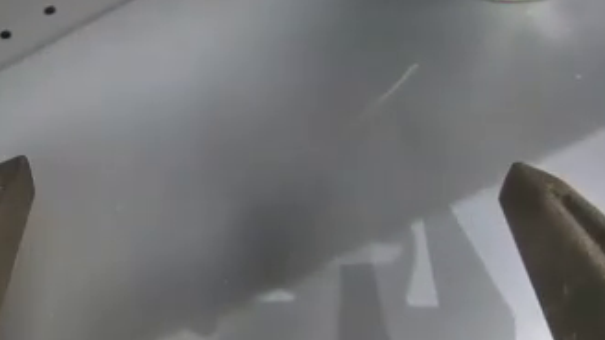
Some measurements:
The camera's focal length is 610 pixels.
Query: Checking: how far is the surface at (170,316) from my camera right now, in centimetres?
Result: 20.5 cm
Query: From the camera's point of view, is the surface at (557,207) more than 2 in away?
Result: Yes
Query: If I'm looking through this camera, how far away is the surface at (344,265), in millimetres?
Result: 208 mm
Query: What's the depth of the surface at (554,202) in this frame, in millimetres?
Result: 118 mm
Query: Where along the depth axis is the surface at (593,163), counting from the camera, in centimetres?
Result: 21.7 cm
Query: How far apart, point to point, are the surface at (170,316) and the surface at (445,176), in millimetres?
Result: 108 mm
